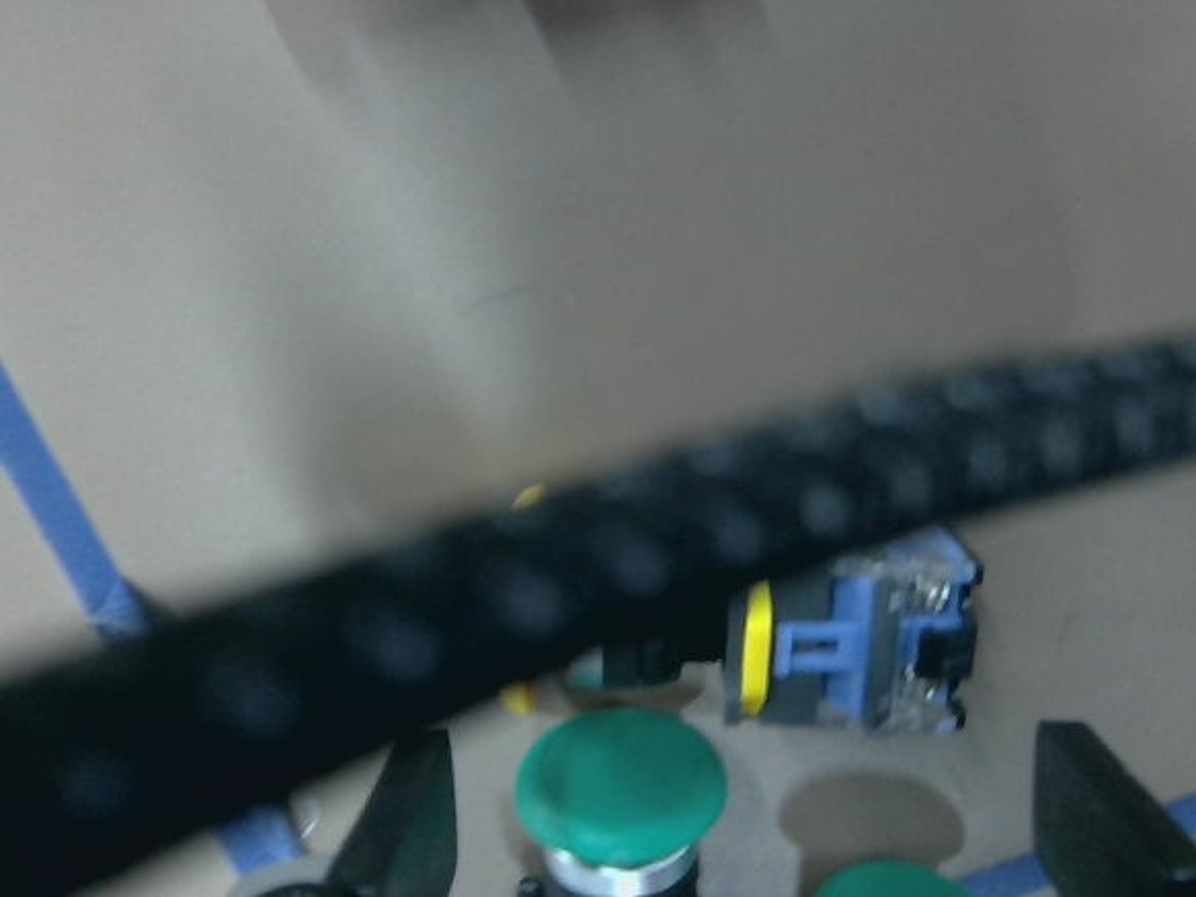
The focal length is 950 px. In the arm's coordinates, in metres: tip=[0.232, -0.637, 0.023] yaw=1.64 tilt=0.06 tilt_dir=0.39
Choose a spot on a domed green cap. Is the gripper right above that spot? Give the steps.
Domed green cap: pixel (622, 785)
Spot straight below the gripper: (721, 665)
Offset right in the image ≈ -0.020 m
Offset up in the image ≈ -0.020 m
Image right, in the arm's axes = (cos(yaw), sin(yaw)) = (cos(1.64), sin(1.64)) = (-0.069, 0.998)
Image up, in the arm's axes = (-sin(yaw), cos(yaw)) = (-0.998, -0.069)
Move = offset right × image right + offset up × image up = -0.020 × (-0.069, 0.998) + (-0.020) × (-0.998, -0.069) = (0.021, -0.019) m
Target = tip + move = (0.232, -0.637) + (0.021, -0.019) = (0.253, -0.656) m
Length of the move = √(0.021² + (-0.019)²) = 0.028 m
Lined up (within 0.02 m)? 0.028 ≥ 0.02, so no
